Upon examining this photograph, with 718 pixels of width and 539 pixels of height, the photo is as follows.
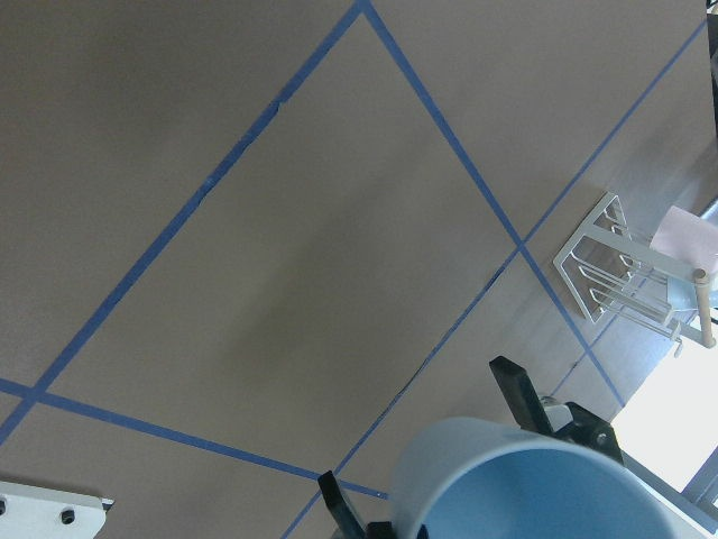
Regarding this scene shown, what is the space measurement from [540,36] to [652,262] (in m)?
0.332

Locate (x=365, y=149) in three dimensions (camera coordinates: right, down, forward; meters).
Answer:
(0.005, -0.111, 0.473)

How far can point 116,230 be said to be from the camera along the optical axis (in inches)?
14.89

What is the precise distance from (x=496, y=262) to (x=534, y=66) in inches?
9.37

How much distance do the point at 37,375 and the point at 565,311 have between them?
2.425 ft

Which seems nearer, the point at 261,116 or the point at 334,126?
the point at 261,116

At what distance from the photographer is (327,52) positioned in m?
0.409

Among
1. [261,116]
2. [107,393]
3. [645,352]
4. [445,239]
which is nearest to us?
[261,116]

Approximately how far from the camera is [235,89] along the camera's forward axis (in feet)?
1.252

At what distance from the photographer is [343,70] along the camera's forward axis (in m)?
0.425

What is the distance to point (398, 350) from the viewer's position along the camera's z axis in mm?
640

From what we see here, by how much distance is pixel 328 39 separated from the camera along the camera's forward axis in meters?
0.406

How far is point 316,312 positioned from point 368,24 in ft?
0.886

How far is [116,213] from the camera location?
373mm

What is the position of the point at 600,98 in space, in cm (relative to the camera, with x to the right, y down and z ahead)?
(29.7, -21.5, 64.2)

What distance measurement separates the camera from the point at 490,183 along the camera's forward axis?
1.953 ft

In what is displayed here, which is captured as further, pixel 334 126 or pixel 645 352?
pixel 645 352

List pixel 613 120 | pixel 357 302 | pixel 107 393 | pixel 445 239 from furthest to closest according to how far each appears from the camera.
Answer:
pixel 613 120
pixel 445 239
pixel 357 302
pixel 107 393

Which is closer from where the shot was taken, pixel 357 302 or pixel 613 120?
pixel 357 302

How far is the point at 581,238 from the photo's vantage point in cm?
75.1

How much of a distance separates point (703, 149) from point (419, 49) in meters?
0.670

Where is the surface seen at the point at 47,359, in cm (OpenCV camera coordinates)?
(-23.5, 6.6, 39.2)

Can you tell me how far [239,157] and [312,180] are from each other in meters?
0.072
